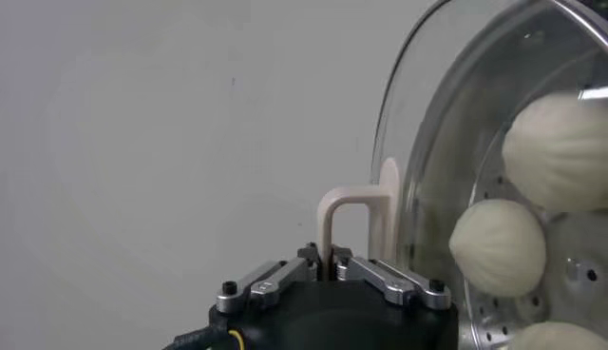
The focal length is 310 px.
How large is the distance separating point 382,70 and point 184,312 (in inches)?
21.16

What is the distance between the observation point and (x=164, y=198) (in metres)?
0.528

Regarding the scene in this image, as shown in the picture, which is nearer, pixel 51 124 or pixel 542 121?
pixel 542 121

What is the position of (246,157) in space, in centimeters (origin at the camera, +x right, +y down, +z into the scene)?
(-10.2, -3.4, 52.6)

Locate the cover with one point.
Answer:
(446,133)

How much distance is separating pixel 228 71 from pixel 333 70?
6.86 inches

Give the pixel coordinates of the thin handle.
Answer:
(353,193)

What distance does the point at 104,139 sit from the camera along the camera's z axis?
20.37 inches

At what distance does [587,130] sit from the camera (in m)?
0.174

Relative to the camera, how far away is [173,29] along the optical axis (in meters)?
0.506

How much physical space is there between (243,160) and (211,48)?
0.620 feet

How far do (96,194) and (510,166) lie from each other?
0.589m

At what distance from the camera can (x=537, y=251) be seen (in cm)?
22.1

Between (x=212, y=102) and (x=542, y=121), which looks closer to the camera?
(x=542, y=121)

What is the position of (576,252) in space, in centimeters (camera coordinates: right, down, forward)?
(17.9, 4.9, 20.6)

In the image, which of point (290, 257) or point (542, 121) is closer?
point (542, 121)

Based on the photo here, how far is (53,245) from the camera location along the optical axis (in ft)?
1.733

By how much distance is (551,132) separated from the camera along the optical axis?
18.5 cm

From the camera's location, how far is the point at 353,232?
542 mm
